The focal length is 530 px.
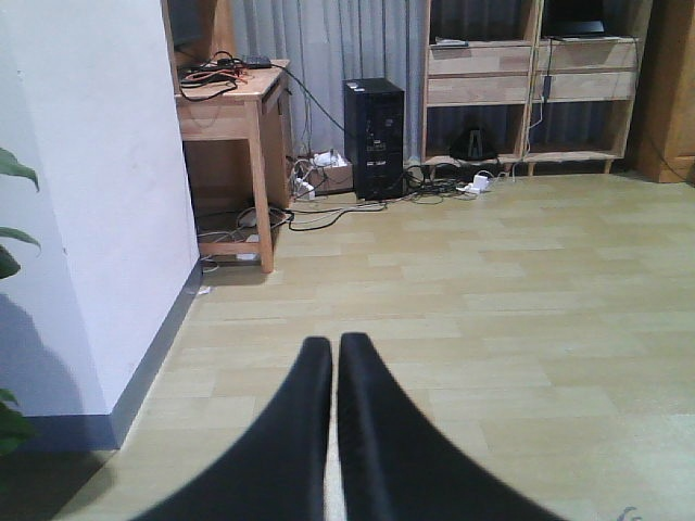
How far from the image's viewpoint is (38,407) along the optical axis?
1.284 metres

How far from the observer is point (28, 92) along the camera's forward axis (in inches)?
39.76

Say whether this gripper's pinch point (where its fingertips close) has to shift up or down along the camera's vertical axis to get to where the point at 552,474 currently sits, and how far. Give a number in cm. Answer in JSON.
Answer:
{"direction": "down", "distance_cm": 50.2}

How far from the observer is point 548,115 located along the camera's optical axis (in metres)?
3.369

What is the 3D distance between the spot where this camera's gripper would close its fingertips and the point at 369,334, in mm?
1670

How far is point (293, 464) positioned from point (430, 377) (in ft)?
5.102

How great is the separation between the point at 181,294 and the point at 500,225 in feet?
4.970

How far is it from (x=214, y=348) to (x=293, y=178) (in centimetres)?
147.6

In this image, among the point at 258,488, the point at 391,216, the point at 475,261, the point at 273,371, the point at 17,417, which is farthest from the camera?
the point at 391,216

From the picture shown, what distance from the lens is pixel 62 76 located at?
1130 mm

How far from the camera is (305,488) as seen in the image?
0.065m

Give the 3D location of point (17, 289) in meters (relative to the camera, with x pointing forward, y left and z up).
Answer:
(1.156, 0.669, -0.105)

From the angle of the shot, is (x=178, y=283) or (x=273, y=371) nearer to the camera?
(x=273, y=371)

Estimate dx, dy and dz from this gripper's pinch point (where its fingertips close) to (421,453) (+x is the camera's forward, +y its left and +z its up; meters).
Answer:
(-0.047, -0.012, 0.001)

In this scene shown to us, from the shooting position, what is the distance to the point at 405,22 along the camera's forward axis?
10.667ft

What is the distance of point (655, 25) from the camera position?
2.955m

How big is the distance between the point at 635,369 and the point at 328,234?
137.9cm

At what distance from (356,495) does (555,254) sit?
2.367 m

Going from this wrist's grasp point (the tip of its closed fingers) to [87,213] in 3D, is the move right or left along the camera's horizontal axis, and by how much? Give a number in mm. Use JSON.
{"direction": "left", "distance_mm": 555}

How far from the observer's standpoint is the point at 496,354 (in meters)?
1.643

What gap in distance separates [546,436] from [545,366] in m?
0.289

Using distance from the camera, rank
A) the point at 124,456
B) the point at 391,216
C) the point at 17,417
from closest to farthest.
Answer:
the point at 17,417 < the point at 124,456 < the point at 391,216

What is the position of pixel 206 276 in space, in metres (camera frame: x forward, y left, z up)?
(2.193, 0.516, -0.149)

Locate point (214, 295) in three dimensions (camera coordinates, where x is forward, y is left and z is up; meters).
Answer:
(2.045, 0.452, -0.213)

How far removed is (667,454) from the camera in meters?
1.270

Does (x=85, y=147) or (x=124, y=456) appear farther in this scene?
(x=124, y=456)

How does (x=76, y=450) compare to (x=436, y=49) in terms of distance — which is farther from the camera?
(x=436, y=49)
